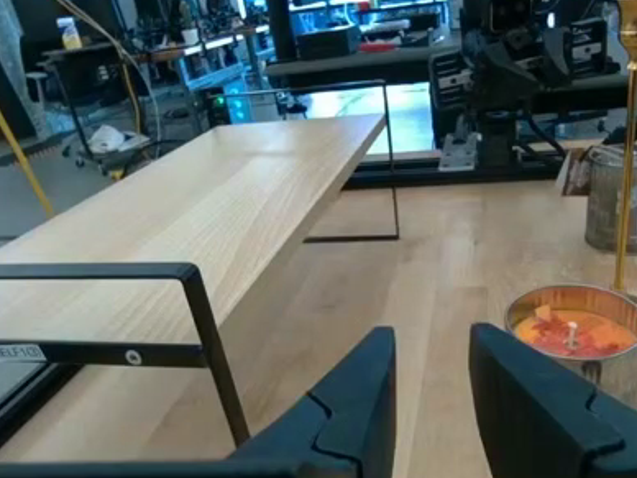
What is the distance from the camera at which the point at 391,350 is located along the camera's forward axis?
0.296 ft

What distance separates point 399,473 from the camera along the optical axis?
0.317 meters

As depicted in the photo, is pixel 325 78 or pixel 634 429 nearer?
pixel 634 429

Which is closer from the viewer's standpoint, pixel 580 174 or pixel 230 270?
pixel 230 270

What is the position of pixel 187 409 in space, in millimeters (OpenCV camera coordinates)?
(-97, 128, 409)

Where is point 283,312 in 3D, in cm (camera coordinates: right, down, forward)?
(-3.2, 7.0, 51.2)

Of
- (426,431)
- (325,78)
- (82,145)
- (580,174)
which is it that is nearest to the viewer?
(426,431)

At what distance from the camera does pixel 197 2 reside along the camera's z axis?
4645 mm

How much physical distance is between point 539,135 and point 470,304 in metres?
0.372

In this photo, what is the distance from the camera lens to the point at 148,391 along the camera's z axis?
0.440m

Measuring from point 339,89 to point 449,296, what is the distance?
26.90 inches

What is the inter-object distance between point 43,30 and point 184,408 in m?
4.350

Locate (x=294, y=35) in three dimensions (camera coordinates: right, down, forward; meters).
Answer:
(-0.046, -0.429, 1.138)

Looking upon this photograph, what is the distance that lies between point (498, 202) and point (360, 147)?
0.279 m

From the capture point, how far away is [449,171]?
741 millimetres

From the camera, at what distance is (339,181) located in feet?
1.286

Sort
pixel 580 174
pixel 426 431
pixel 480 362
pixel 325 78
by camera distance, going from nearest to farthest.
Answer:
1. pixel 480 362
2. pixel 426 431
3. pixel 580 174
4. pixel 325 78

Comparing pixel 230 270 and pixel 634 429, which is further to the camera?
pixel 230 270

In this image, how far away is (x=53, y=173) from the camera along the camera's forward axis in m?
4.409

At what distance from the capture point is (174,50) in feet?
14.175

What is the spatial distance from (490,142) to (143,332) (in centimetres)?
60.5

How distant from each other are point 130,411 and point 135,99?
409.5 cm

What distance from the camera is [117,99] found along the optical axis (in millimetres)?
4258
